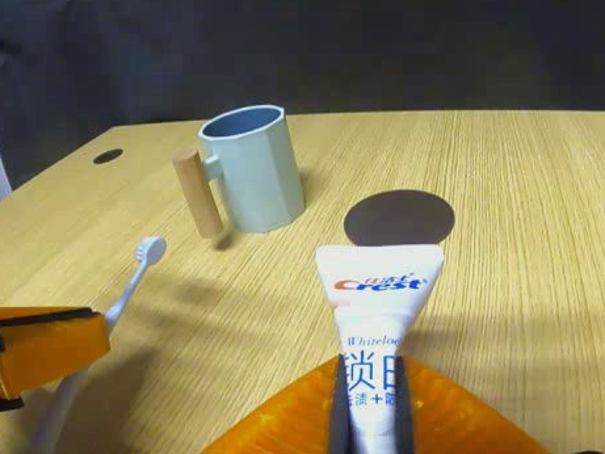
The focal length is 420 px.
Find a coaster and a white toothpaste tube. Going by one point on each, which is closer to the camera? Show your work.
Coaster: at (398, 217), depth ≈ 34.1 cm
White toothpaste tube: at (377, 309), depth ≈ 14.8 cm
Comparison: 14.8 < 34.1
Closer: white toothpaste tube
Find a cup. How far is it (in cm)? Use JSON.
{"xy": [252, 168], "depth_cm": 31.4}
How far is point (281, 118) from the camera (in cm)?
32.0
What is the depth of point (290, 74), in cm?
57.3
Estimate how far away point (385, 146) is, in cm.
46.8
